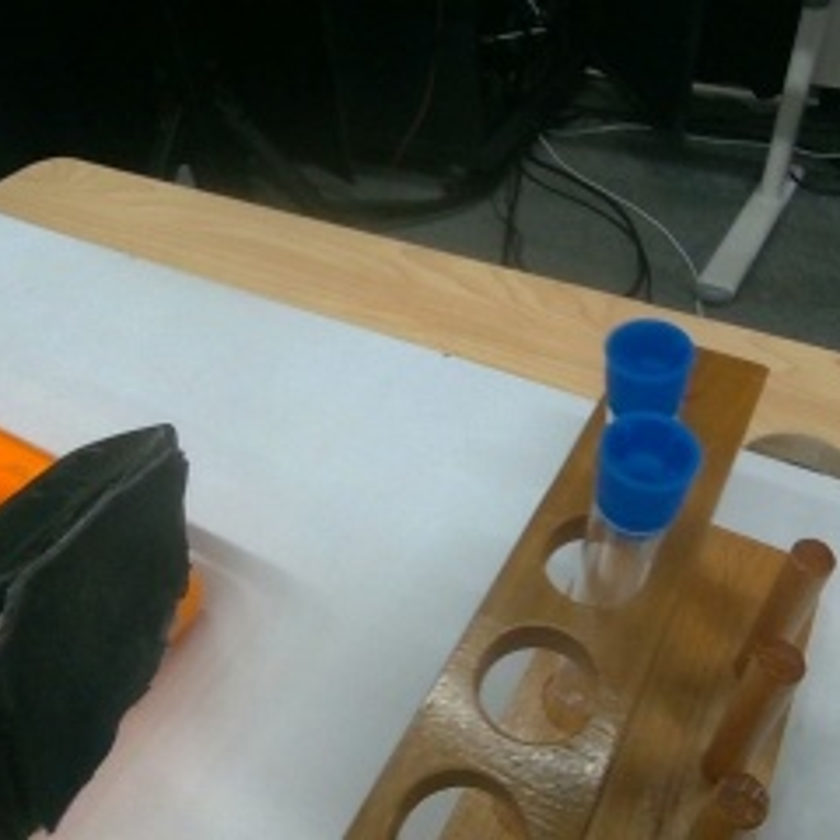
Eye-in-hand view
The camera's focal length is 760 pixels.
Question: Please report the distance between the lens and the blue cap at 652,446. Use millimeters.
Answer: 129 mm

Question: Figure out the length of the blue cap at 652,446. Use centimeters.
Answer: 2 cm

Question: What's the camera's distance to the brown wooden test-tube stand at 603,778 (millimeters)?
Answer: 128 mm

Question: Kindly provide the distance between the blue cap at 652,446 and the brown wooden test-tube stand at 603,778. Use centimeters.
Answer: 6 cm

